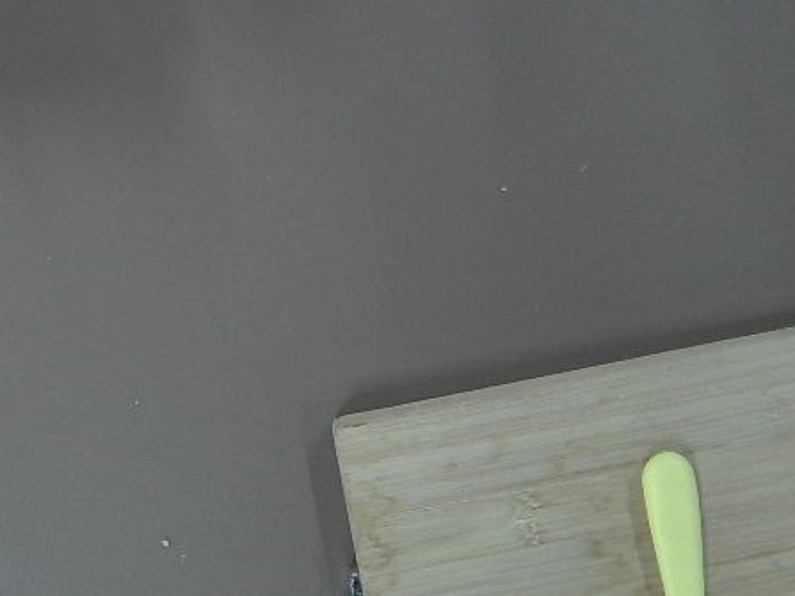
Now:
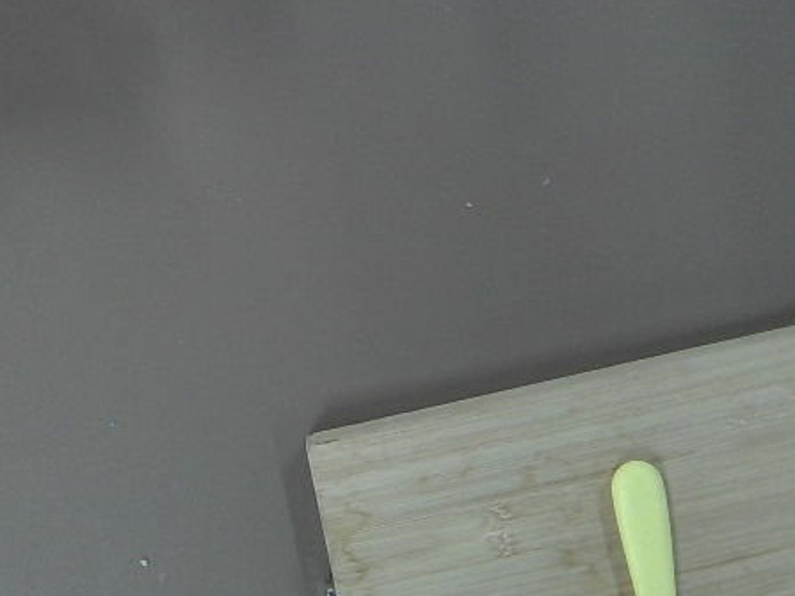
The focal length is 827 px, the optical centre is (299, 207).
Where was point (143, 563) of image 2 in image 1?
[164, 543]
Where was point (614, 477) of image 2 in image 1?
[645, 468]
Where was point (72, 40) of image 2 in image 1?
[103, 10]
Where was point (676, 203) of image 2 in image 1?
[713, 193]
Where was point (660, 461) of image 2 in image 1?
[691, 453]
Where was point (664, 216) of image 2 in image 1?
[700, 205]
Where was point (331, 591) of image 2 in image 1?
[355, 576]
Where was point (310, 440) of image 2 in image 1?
[337, 423]
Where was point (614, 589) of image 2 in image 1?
[641, 581]
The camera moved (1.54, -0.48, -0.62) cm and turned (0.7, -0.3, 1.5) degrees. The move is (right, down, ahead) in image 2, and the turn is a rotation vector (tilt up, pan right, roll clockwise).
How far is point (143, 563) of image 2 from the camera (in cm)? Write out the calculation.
In image 1: (164, 543)
Lens distortion: small
With the camera's turn undone = (164, 543) rotated by (-0.7, 0.3, -1.5) degrees = (177, 558)
Parallax in x = 177 - 143 = 34 px
Pixels from centre = 177 - 299 = -122 px
Depth = (focal length * move right - pixels from centre * move ahead) / parallax = (827 * 1.54 - (-122) * (-0.62)) / 34 = (1273.58 - 75.64) / 34 = 1197.94 / 34 = 35.2 cm
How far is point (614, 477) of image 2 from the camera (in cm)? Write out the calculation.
In image 1: (645, 468)
Lens distortion: small
With the camera's turn undone = (645, 468) rotated by (-0.7, 0.3, -1.5) degrees = (658, 470)
Parallax in x = 658 - 614 = 44 px
Pixels from centre = 658 - 299 = 359 px
Depth = (focal length * move right - pixels from centre * move ahead) / parallax = (827 * 1.54 - 359 * (-0.62)) / 44 = (1273.58 - (-222.58)) / 44 = 1496.16 / 44 = 34.0 cm
